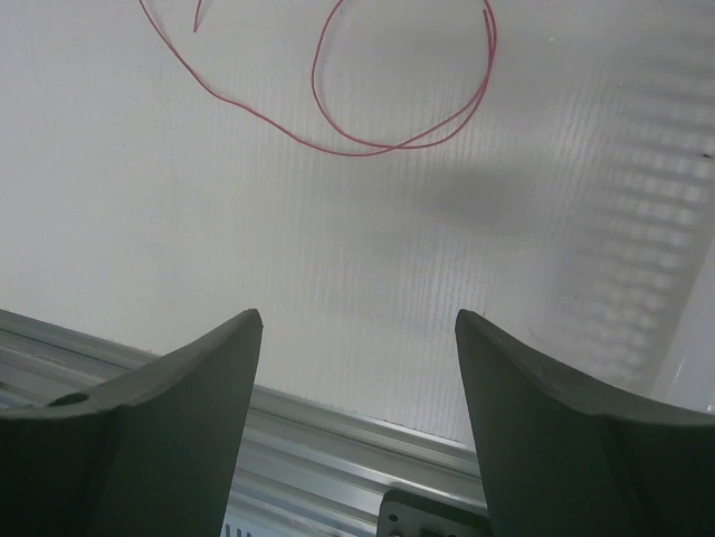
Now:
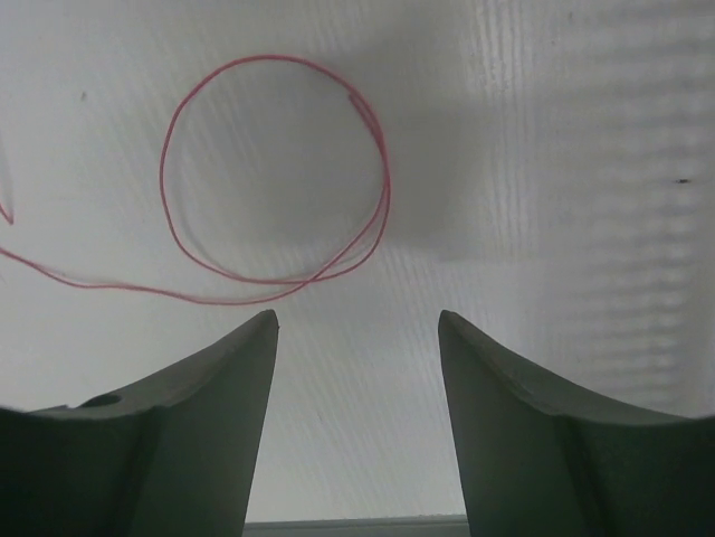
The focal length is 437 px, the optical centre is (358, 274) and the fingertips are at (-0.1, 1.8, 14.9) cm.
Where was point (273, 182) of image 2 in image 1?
[401, 58]
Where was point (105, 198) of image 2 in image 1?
[273, 33]
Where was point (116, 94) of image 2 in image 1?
out of view
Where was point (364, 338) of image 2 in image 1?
[408, 228]
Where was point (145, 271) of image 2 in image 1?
[272, 102]
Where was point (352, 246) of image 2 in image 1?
[442, 125]
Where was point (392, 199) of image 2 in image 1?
[485, 97]
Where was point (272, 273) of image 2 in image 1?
[366, 134]
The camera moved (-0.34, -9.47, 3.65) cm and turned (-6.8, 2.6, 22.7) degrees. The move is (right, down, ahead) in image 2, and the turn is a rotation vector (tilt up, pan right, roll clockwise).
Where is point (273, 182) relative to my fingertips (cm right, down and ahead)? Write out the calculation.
Match in image 1: (401, 58)
Lens distortion: small
With the camera's turn undone = (401, 58) rotated by (6.8, -2.6, -22.7) degrees = (280, -6)
Parallax in y = -6 − 182 = -188 px
Pixels from centre = -6 − 274 = -280 px
Depth = (focal length × move down − pixels from centre × move ahead) ÷ parallax = (437 × (-9.47) − (-280) × 3.65) ÷ (-188) = (-4138.39 − (-1022)) ÷ (-188) = -3116.39 ÷ (-188) = 16.6 cm
Right of the camera = (x − centre x) × depth ÷ focal length = (273 − 358) × 16.6 ÷ 437 = -3.2 cm
Down from the camera = (y − centre y) × depth ÷ focal length = (182 − 274) × 16.6 ÷ 437 = -3.5 cm
From the fingertips = (right, down, depth) − fingertips = (-3.2, -3.5, 16.6) − (-0.1, 1.8, 14.9) = (-3.1, -5.3, 1.7) cm
Between the fingers? no
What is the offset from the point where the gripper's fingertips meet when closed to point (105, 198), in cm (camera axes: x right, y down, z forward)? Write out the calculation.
Match in image 1: (273, 33)
Lens distortion: small
With the camera's turn undone = (273, 33) rotated by (6.8, -2.6, -22.7) degrees = (141, 19)
Parallax in y = 19 − 198 = -179 px
Pixels from centre = 19 − 274 = -255 px
Depth = (focal length × move down − pixels from centre × move ahead) ÷ parallax = (437 × (-9.47) − (-255) × 3.65) ÷ (-179) = (-4138.39 − (-930.75)) ÷ (-179) = -3207.64 ÷ (-179) = 17.9 cm
Right of the camera = (x − centre x) × depth ÷ focal length = (105 − 358) × 17.9 ÷ 437 = -10.4 cm
Down from the camera = (y − centre y) × depth ÷ focal length = (198 − 274) × 17.9 ÷ 437 = -3.1 cm
From the fingertips = (right, down, depth) − fingertips = (-10.4, -3.1, 17.9) − (-0.1, 1.8, 14.9) = (-10.3, -4.9, 3.0) cm
Between the fingers? no
